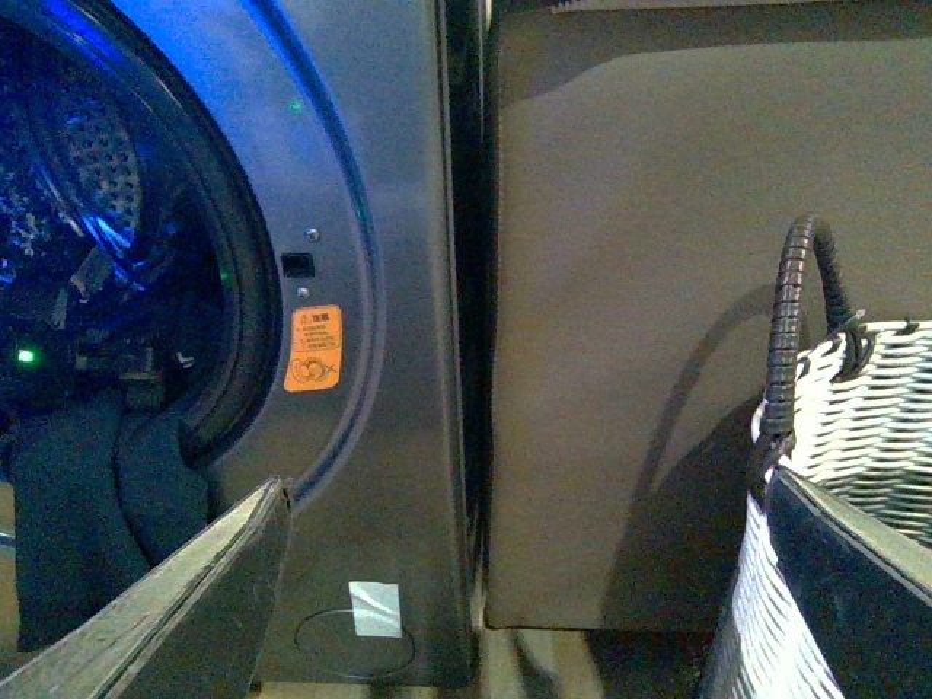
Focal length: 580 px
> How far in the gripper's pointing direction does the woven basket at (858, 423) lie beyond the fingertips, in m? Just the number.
0.185
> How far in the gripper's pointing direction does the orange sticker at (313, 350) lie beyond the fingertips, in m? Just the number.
0.218
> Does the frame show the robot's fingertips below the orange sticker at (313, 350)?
yes
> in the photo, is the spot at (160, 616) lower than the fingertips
yes
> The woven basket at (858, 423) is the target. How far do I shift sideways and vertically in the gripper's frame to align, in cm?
right 21.1, then down 12.4
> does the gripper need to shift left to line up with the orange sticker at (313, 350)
yes
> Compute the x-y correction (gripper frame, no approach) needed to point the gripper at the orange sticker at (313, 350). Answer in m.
left 0.098, then down 0.096
